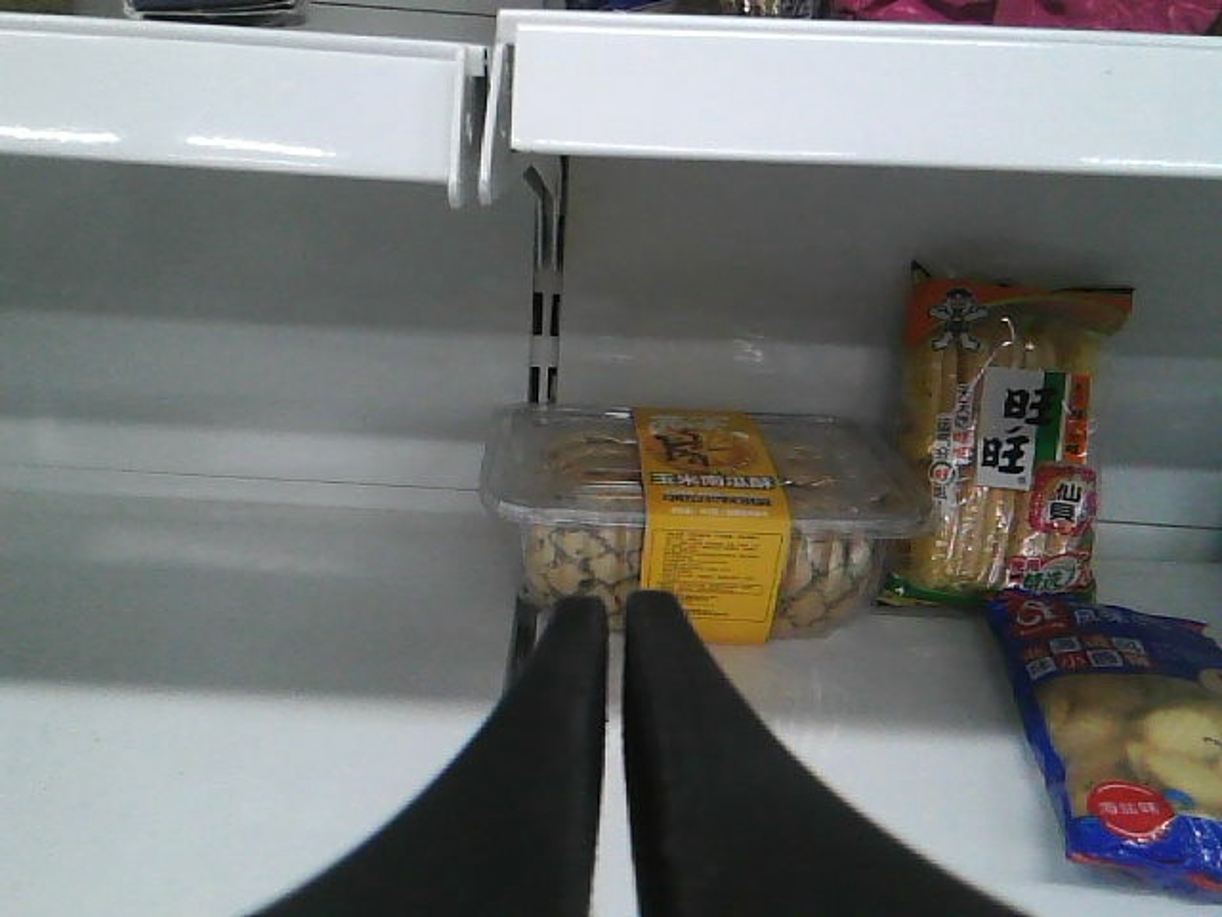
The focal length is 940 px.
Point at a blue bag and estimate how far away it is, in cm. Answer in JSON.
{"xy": [1116, 734], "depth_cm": 41.2}
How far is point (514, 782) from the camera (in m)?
0.076
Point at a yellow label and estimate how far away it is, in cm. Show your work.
Position in the image: (707, 516)
Endpoints: (646, 528), (791, 523)
Size in the image = sqrt((791 - 646)^2 + (528 - 523)^2) = 145 px
Real size: about 7.2 cm
Depth = focal length * real size / size in the image = 940 * 7.2 / 145 = 46.7 cm
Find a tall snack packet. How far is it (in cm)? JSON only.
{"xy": [1001, 451], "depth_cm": 55.4}
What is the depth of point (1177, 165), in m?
0.206
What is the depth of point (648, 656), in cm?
9.8
